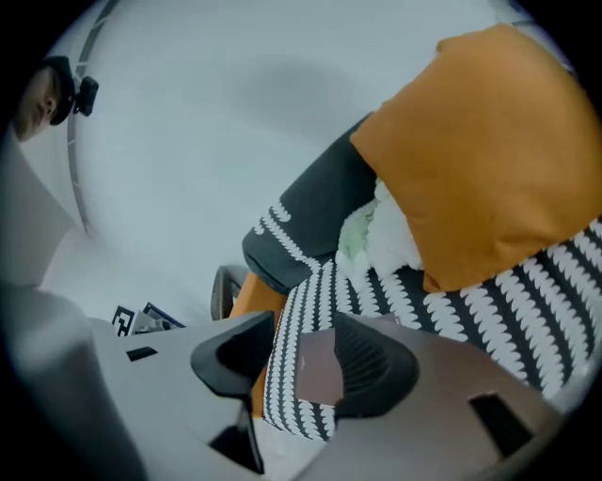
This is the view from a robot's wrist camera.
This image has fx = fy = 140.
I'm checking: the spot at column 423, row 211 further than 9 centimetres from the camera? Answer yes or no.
Yes
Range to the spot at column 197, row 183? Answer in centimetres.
52.3 centimetres
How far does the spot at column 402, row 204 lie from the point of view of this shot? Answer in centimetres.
21.8 centimetres
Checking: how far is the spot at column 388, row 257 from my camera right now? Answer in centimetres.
30.1 centimetres
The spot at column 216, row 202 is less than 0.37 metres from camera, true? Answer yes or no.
No
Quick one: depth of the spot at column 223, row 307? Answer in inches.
20.9 inches
